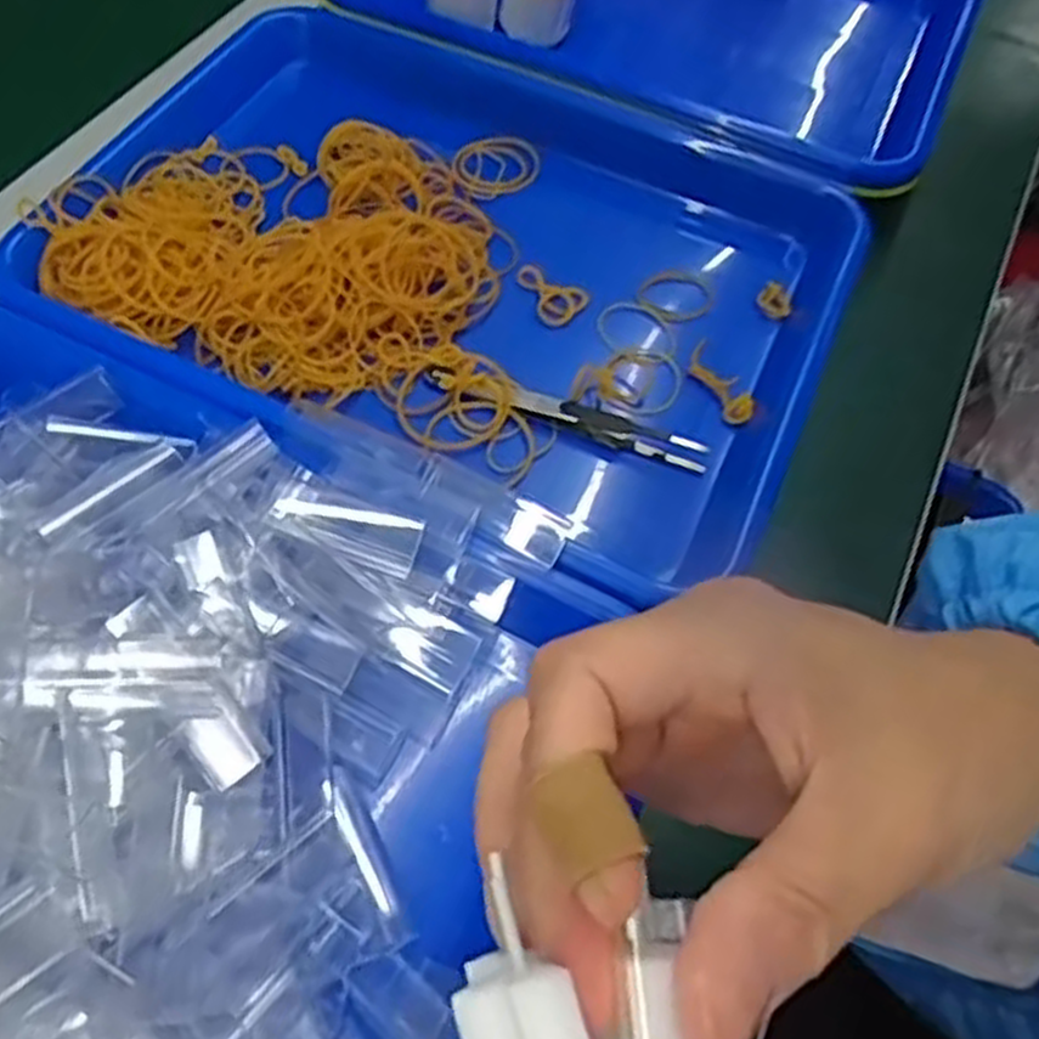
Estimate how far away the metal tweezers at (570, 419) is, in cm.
39.3
